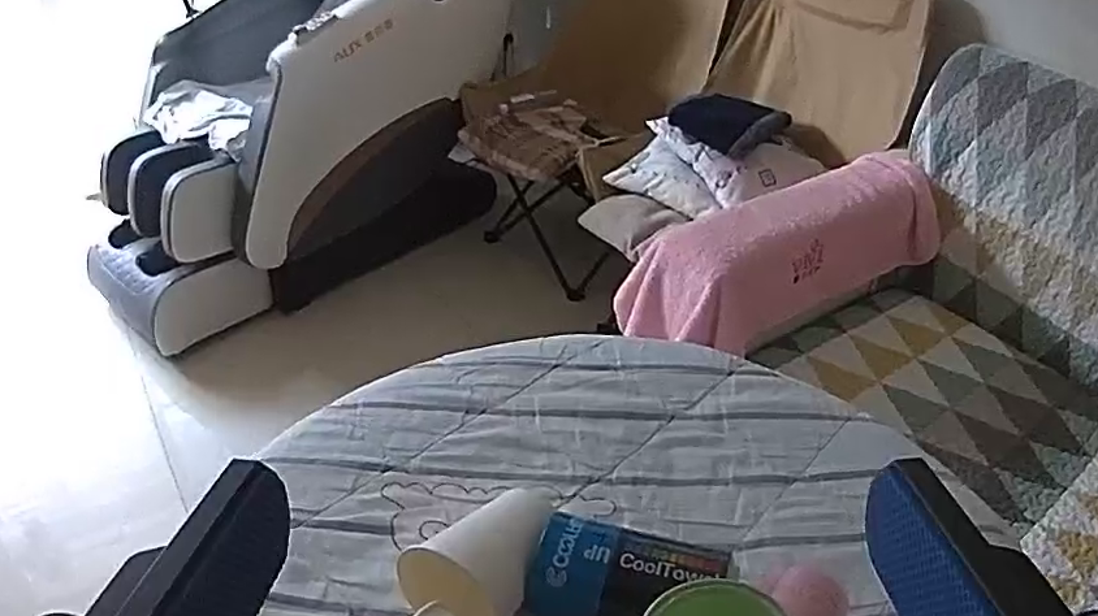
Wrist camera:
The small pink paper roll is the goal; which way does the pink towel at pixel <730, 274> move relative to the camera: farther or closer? closer
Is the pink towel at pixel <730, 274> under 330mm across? yes
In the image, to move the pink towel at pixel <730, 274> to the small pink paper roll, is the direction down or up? down
